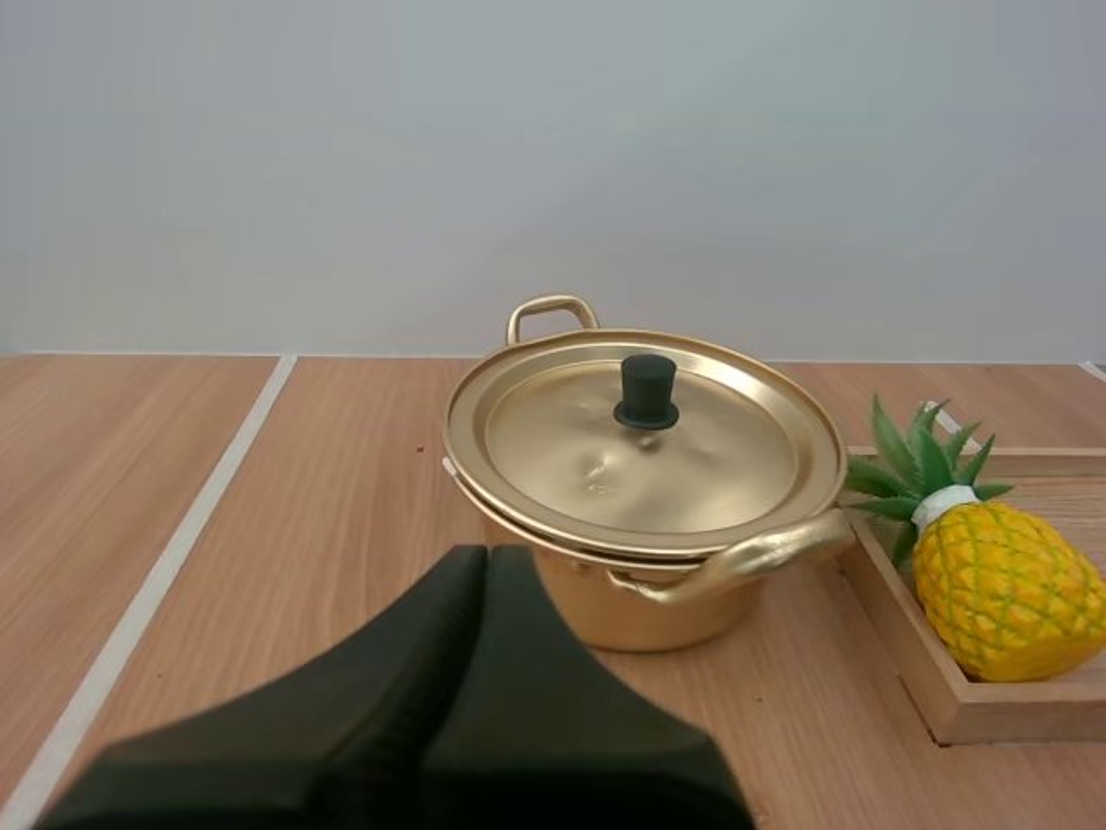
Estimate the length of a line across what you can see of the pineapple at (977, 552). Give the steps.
Real span: about 12.6 cm
Opposite edges: (873, 419), (1069, 669)
Apparent span = sqrt((1069 - 873)^2 + (669 - 419)^2) = 318 px
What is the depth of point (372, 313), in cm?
47.5
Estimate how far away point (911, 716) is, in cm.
25.7
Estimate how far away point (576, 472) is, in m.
0.26
